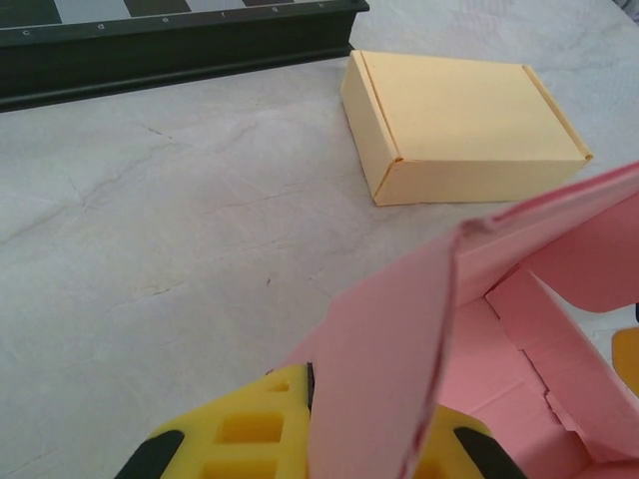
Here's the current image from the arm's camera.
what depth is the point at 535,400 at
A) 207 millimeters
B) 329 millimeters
A

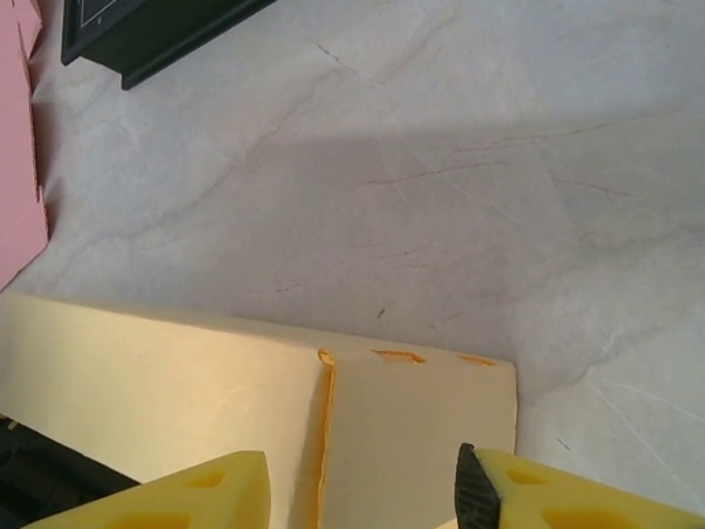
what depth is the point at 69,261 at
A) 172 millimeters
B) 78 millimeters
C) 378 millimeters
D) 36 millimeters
C

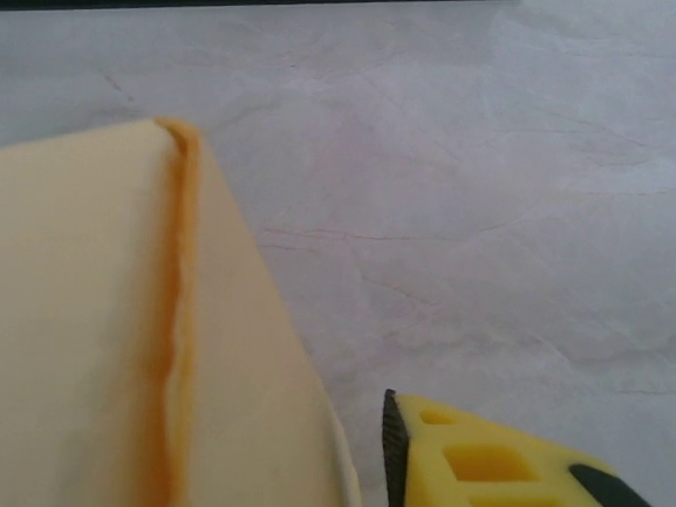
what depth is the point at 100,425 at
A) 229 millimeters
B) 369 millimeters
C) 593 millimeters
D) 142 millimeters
D

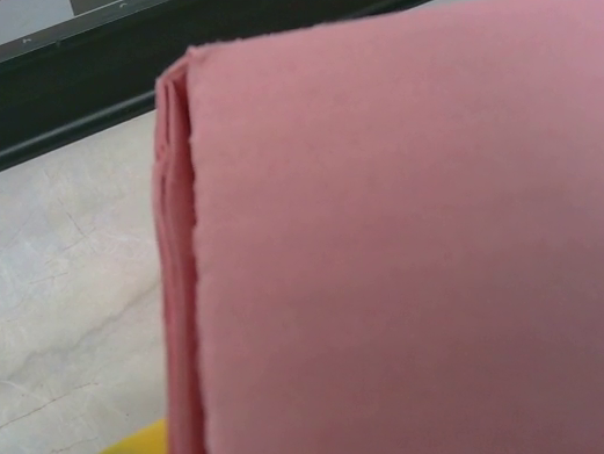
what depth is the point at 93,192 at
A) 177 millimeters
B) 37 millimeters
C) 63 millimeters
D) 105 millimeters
A

